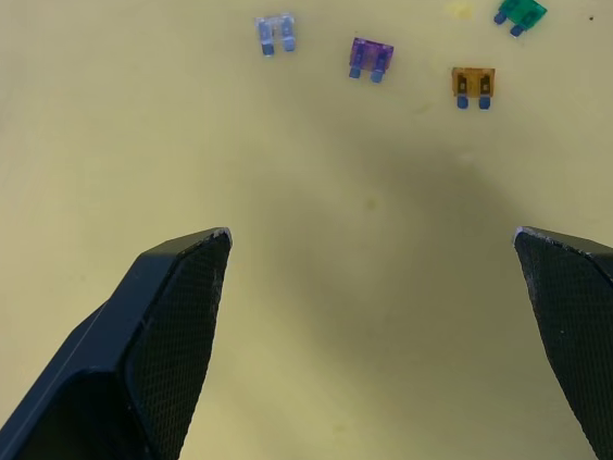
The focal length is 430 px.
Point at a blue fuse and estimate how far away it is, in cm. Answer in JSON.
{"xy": [275, 29], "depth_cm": 20.4}
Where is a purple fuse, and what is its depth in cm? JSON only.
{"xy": [370, 56], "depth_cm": 19.7}
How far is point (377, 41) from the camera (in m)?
0.203
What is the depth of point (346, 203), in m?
0.184
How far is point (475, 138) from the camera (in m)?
0.191
